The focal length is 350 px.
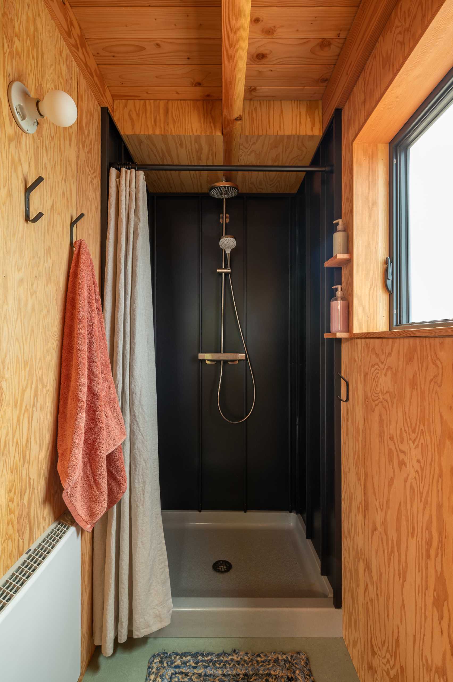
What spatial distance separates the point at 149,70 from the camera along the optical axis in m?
1.58

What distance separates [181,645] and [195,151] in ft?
7.93

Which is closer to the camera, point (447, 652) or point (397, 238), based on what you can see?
point (447, 652)

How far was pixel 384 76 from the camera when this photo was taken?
1.13 meters

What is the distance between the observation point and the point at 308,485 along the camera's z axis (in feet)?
6.94

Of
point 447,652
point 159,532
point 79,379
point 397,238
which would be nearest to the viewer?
point 447,652

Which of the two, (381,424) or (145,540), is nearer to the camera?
(381,424)

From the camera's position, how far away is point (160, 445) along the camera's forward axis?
2.46 metres

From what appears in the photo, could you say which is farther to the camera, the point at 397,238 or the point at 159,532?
the point at 159,532

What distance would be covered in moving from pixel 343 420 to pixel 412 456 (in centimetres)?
53

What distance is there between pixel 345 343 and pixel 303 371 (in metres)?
0.82

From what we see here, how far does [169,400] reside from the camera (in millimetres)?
2459

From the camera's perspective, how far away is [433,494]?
91 centimetres

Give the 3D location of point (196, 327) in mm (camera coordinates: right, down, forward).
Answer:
(-211, -97, 2471)

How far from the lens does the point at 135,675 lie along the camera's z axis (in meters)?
1.37

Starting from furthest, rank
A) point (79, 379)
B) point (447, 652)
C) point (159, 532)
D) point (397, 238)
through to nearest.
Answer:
point (159, 532), point (397, 238), point (79, 379), point (447, 652)

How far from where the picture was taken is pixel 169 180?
2.22 m

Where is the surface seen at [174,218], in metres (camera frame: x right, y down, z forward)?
(-0.37, -0.86, 2.46)

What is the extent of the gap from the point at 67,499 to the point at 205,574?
1.16 m

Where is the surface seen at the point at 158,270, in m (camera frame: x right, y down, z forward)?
(-0.48, -0.50, 2.47)

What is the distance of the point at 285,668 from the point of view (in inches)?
54.8

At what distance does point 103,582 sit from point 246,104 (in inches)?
91.3

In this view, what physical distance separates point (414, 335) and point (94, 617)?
5.46 ft
